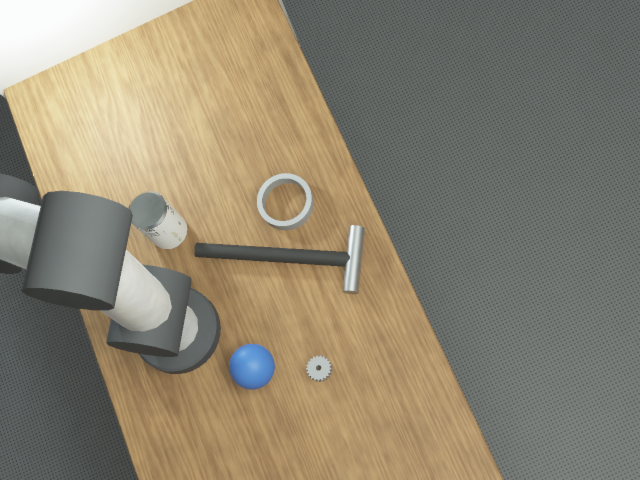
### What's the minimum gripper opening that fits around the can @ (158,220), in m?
0.06

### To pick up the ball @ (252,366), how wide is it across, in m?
0.07

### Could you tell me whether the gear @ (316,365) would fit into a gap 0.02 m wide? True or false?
False

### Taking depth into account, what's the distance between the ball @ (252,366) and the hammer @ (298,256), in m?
0.20

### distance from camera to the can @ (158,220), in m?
1.65

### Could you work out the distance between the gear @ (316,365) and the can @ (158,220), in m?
0.34

